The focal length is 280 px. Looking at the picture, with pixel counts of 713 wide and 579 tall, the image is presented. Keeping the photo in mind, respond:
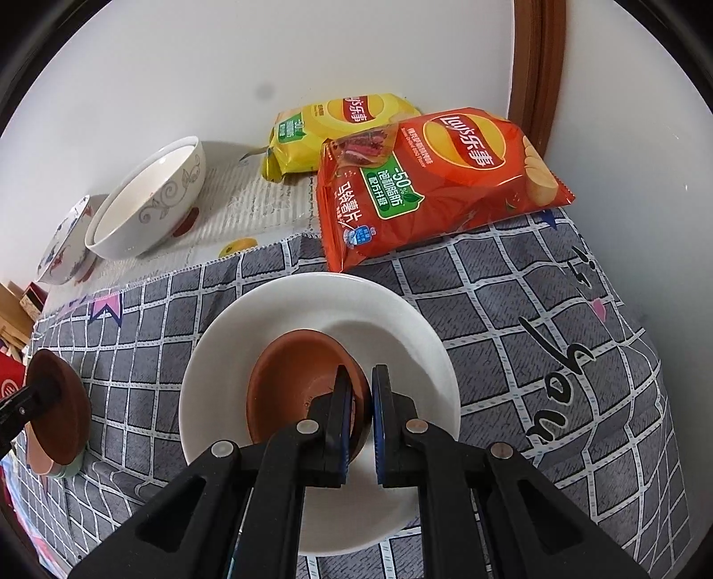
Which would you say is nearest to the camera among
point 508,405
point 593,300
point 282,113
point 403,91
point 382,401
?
point 382,401

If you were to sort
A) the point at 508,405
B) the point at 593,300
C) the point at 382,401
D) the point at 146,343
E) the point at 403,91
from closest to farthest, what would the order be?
the point at 382,401 → the point at 508,405 → the point at 593,300 → the point at 146,343 → the point at 403,91

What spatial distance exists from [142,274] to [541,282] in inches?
14.58

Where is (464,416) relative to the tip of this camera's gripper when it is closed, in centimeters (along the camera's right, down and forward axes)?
(5.4, 2.5, 0.4)

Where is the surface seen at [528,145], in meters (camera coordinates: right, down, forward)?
(0.128, -0.122, 0.157)

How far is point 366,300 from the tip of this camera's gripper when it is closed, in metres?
0.04

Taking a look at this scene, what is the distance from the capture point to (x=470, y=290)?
177mm

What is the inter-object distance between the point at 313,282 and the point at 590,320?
0.17m

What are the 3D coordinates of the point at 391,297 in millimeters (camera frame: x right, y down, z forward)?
(12, -2, 114)

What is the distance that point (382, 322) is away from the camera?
122 millimetres

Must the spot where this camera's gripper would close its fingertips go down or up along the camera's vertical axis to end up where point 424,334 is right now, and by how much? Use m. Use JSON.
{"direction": "up", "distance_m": 0.024}

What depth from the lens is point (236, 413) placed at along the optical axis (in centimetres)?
12.2

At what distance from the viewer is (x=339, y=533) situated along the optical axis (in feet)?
0.25

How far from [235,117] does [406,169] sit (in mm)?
288

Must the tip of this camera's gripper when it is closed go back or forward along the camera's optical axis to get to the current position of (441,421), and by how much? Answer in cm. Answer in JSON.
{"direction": "back", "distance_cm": 3.7}

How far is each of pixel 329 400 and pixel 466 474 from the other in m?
0.05

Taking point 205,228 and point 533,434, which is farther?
point 205,228

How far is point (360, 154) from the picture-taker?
0.17m

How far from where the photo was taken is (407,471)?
0.06m

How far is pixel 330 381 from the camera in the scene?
0.404 feet

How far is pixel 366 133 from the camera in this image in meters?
0.17

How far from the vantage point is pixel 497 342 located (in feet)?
0.49

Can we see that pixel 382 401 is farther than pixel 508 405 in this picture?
No

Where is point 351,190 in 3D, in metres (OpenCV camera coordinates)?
(-0.007, -0.071, 0.163)

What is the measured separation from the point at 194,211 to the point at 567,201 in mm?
389

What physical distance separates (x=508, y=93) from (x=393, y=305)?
42.5 centimetres

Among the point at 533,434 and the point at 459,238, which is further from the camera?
the point at 459,238
